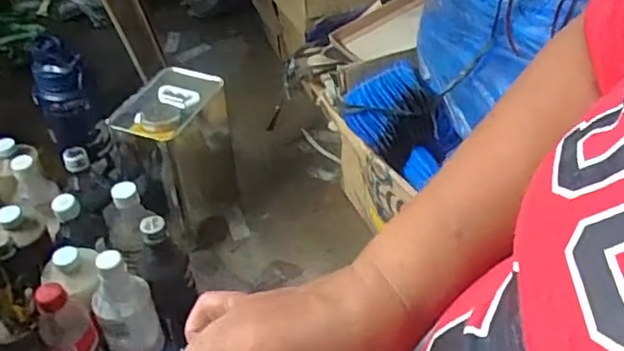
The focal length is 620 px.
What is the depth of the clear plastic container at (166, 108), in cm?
88.8
